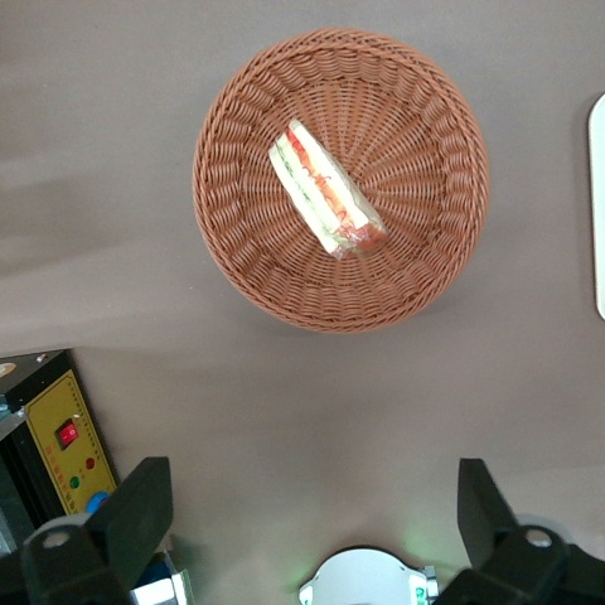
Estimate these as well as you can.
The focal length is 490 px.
| dist the sandwich at pixel [325, 190] to the basket at pixel [240, 252] | 0.14 m |
| farther target (the sandwich, the basket) | The basket |
| the basket breadth | 0.29 m |
| required jaw opening for the sandwich | 0.05 m |
